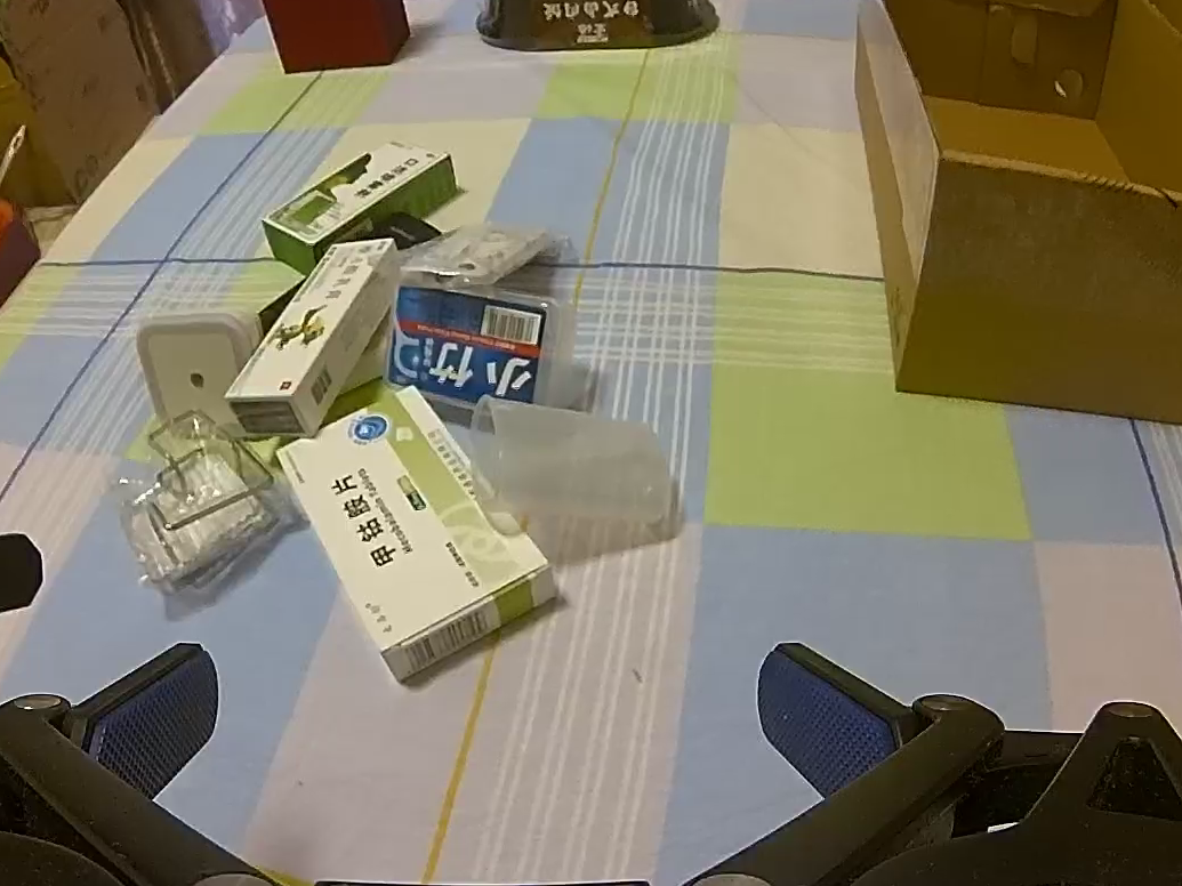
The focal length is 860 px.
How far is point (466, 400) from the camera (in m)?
0.38
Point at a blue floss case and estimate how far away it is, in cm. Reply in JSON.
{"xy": [479, 341], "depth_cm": 37.2}
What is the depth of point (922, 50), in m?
0.52
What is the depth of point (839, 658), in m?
0.29
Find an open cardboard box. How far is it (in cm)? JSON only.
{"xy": [1078, 227], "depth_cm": 27.2}
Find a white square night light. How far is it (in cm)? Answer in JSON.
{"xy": [187, 364], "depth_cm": 39.5}
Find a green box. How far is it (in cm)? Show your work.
Location: (359, 204)
Edges: (270, 245), (451, 156)
Apparent size = sqrt((451 - 270)^2 + (245 - 156)^2) = 202 px
True size: about 12.5 cm
Distance from the camera = focal length * true size / apparent size = 860 * 12.5 / 202 = 53.2 cm
